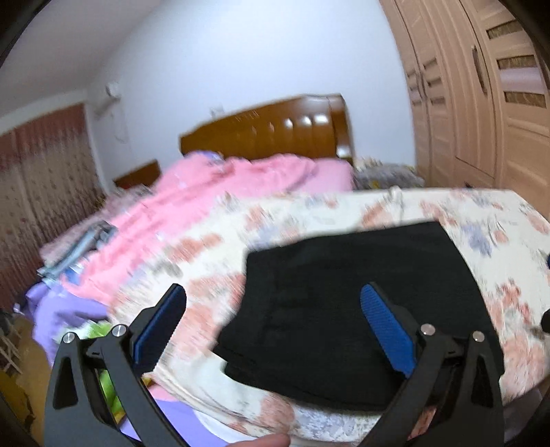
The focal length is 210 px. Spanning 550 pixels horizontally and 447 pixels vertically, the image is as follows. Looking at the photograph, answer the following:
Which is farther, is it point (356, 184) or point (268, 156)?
point (268, 156)

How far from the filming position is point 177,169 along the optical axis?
1628mm

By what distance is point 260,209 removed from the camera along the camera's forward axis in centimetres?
66.8

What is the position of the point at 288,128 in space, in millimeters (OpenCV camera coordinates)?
(123, -841, 1667)

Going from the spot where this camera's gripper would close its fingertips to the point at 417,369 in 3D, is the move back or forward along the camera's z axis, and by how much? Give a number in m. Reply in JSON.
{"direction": "back", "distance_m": 0.087}

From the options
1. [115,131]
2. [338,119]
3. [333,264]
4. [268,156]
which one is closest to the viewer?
[333,264]

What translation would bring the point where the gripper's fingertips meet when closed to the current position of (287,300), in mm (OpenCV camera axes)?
(15, 45, 91)

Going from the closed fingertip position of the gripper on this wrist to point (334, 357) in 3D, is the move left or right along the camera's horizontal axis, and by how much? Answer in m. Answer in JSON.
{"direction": "right", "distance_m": 0.050}

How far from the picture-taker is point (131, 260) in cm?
56.8

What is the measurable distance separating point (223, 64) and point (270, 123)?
2.907ft

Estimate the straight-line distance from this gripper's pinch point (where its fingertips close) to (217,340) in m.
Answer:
0.105

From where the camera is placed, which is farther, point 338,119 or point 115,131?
point 115,131

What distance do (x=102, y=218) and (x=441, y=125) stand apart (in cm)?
356.1

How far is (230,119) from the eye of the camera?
184.8 cm

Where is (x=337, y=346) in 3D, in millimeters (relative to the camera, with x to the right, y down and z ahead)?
(54, 103, 158)

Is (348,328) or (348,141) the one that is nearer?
(348,328)

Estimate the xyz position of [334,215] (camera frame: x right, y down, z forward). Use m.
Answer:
(0.147, -0.029, 0.503)

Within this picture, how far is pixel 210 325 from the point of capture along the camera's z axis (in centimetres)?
28.0

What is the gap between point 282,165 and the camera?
1.441 m

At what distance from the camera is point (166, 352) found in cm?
23.7

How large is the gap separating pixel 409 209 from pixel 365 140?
1464 mm

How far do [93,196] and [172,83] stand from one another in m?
2.666

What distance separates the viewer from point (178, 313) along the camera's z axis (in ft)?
0.312

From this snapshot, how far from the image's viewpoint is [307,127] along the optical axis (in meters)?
1.612

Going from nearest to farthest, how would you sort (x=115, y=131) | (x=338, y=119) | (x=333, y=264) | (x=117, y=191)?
1. (x=333, y=264)
2. (x=338, y=119)
3. (x=115, y=131)
4. (x=117, y=191)

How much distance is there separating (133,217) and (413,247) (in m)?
1.260

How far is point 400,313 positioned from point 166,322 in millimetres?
105
